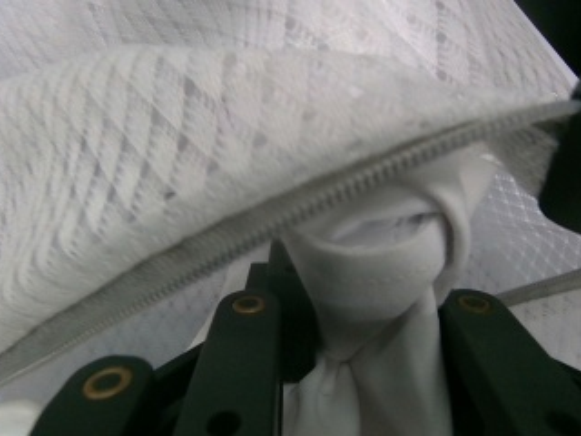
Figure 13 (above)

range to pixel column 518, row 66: 281 mm
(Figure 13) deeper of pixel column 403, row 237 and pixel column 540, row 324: Pixel column 540, row 324
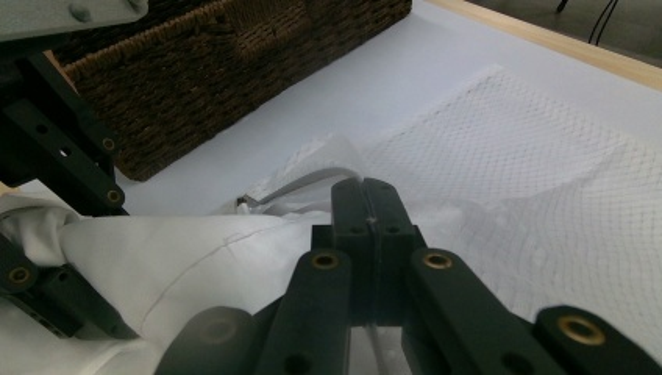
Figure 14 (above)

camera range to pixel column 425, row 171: 282 mm
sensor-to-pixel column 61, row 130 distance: 131 mm
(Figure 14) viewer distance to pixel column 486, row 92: 323 mm
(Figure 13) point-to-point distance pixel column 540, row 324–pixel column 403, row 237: 130 mm
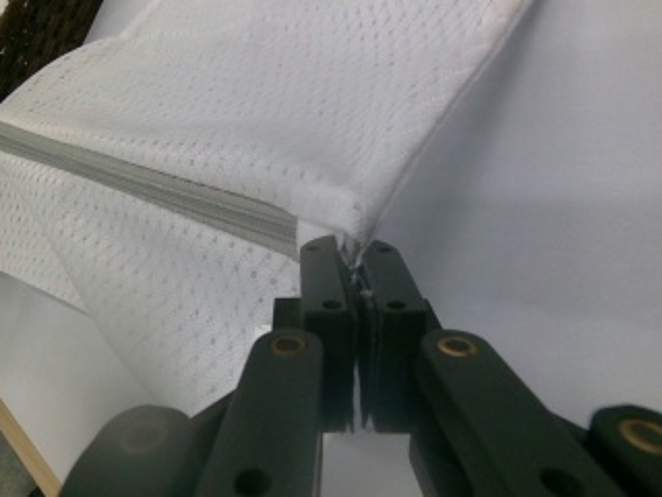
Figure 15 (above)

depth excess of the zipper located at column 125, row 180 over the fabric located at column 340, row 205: 64 mm
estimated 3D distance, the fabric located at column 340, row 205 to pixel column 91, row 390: 189 mm
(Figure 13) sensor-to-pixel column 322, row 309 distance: 81 mm
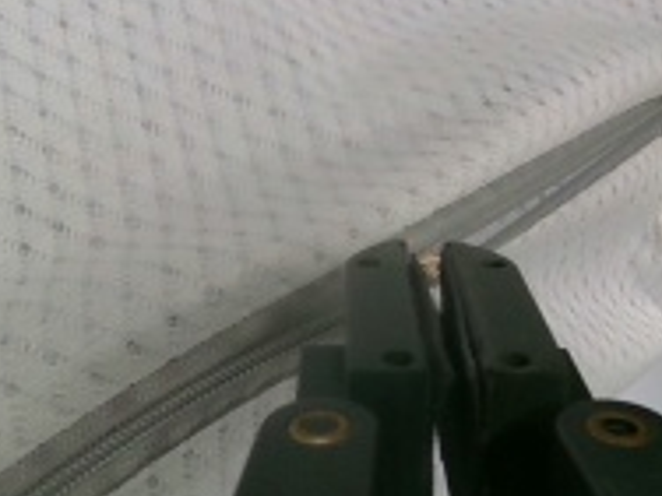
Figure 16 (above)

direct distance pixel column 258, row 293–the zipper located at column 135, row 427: 27 mm
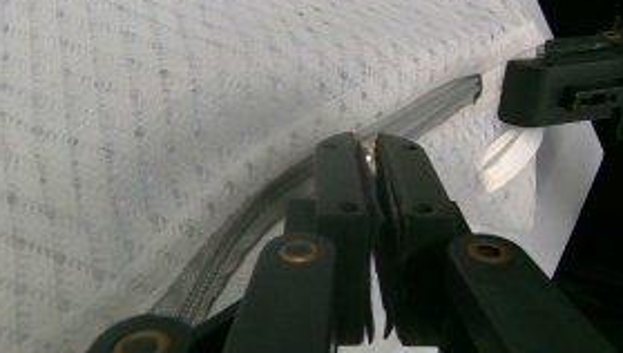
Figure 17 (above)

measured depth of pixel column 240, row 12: 150 mm
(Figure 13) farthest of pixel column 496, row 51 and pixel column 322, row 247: Pixel column 496, row 51
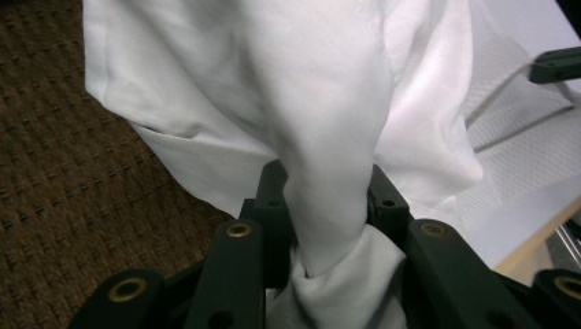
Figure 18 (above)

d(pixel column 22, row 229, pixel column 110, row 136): 95 mm
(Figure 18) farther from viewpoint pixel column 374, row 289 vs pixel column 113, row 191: Pixel column 113, row 191
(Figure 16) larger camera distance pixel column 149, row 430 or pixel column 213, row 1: Pixel column 213, row 1
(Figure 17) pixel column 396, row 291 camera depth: 78 mm
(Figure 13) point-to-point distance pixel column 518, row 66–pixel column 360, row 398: 289 mm
